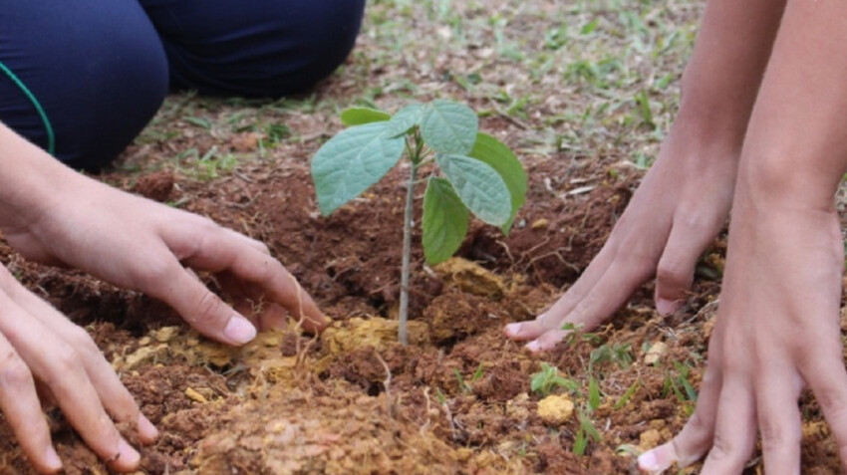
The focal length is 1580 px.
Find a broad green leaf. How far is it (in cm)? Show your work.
Position in the image: (504, 169)
Edges: (484, 133), (519, 208)
Apparent span = √((519 - 484)² + (208 - 133)²) = 83 px
True span ≈ 4.7 cm
Depth = focal length × true span / apparent span = 1580 × 4.7 / 83 = 89.5 cm
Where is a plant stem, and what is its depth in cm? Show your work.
Position in the image: (406, 259)
Edges: (402, 343), (414, 159)
Apparent span = √((414 - 402)² + (343 - 159)²) = 184 px
True span ≈ 10.7 cm
Depth = focal length × true span / apparent span = 1580 × 10.7 / 184 = 91.9 cm
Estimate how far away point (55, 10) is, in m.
1.142
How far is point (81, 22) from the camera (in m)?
1.144
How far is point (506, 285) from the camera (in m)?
1.011
